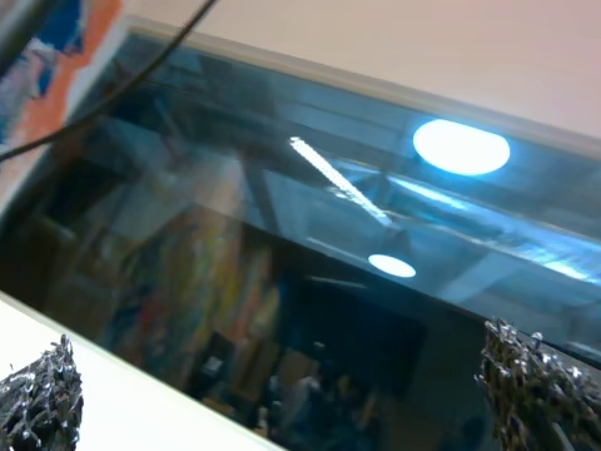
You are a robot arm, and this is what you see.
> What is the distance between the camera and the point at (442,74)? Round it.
approx. 1.2 meters
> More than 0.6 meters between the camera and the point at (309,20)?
yes
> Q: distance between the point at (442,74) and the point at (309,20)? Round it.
approx. 0.4 meters
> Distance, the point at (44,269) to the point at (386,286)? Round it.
approx. 1.1 meters
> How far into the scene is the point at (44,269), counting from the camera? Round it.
approx. 1.3 meters
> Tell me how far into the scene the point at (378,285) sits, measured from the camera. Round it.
approx. 1.4 meters
